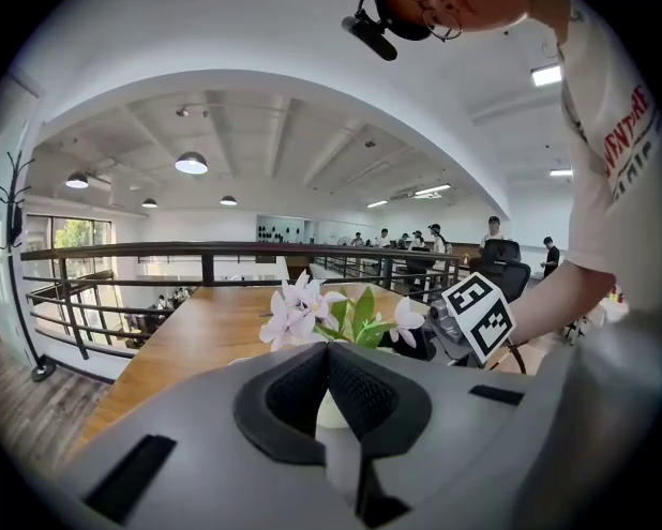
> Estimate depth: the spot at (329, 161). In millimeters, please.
~4397 millimeters
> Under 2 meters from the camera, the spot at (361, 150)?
no
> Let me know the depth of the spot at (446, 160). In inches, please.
~61.0 inches
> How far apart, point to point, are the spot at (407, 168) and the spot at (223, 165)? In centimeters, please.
~591.6 centimeters
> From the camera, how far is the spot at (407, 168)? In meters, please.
~4.160 meters
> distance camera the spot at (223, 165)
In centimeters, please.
~428.3 centimeters
